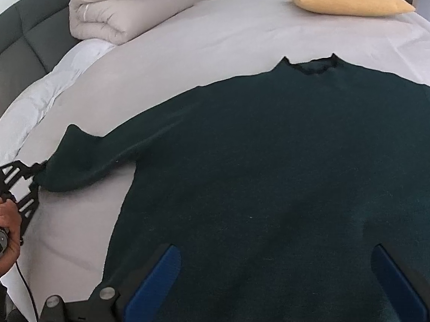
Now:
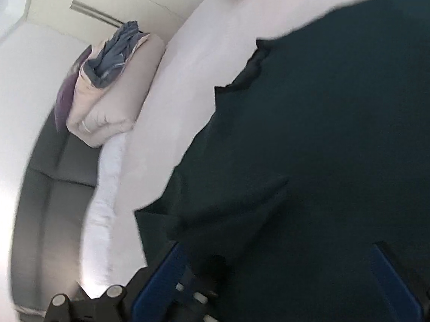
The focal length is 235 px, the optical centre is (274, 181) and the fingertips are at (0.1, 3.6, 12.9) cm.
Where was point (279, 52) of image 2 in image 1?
[344, 72]
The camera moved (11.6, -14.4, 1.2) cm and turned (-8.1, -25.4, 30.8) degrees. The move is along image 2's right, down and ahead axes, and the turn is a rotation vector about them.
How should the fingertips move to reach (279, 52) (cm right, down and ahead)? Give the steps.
In image 1: (344, 72)
Lens distortion: too large to triangulate
Depth by eye ≈ 24.1 cm
Right of the camera ≈ 0.5 cm
Down from the camera ≈ -14.7 cm
Offset = (right, down, depth) - fingertips = (0.5, -14.7, 24.1) - (0.1, 3.6, 12.9) = (0.4, -18.3, 11.2) cm
Would closing now pinch that exact spot? no
